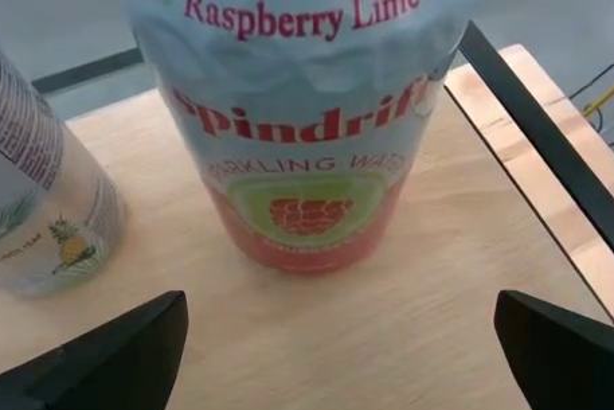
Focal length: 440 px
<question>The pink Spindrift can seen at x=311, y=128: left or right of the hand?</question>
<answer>Left.</answer>
